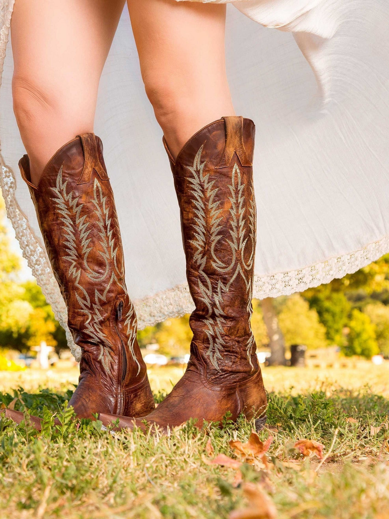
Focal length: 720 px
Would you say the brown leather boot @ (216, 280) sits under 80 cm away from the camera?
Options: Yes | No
No

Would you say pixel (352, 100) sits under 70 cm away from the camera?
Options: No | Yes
No

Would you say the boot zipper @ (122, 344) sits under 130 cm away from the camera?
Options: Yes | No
Yes

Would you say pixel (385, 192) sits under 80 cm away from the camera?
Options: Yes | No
No

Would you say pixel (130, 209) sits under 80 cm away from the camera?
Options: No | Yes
No

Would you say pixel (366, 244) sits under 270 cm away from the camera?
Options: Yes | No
Yes

